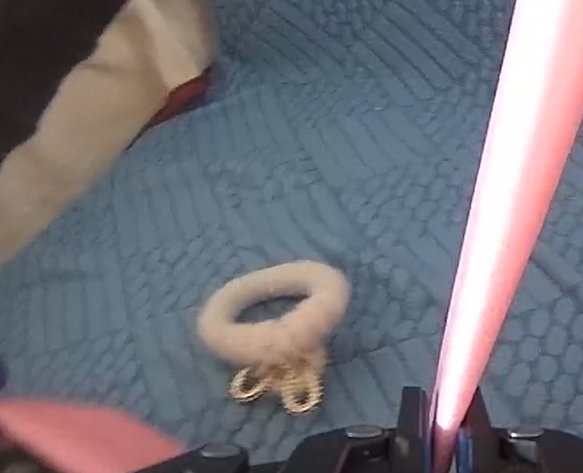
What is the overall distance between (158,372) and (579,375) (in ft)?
0.557

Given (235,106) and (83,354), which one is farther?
(235,106)

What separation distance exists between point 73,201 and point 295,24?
0.573 ft

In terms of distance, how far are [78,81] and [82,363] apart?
0.178 metres

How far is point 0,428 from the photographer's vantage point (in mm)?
169

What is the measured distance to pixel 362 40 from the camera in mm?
390

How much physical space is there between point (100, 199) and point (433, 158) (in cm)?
19.4

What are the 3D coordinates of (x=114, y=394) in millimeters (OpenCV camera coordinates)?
(-78, 66, 271)

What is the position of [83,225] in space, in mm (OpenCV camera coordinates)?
(-122, -8, 370)

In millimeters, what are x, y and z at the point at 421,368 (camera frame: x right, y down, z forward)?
(47, 49, 236)

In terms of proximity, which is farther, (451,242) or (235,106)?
(235,106)

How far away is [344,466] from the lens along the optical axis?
0.296 feet

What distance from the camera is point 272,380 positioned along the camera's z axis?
0.787 feet

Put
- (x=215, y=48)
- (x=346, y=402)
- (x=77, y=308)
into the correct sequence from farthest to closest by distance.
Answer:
(x=215, y=48) → (x=77, y=308) → (x=346, y=402)

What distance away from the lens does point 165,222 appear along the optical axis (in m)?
0.351

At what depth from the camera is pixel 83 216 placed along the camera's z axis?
37.6cm

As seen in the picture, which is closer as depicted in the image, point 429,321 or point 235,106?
point 429,321

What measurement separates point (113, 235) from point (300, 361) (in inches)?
6.43

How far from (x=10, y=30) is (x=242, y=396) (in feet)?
0.835

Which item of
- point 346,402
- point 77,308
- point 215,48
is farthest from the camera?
point 215,48

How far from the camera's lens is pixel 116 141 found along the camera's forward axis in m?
0.405

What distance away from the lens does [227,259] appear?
317 millimetres

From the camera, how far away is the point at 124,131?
40.7cm
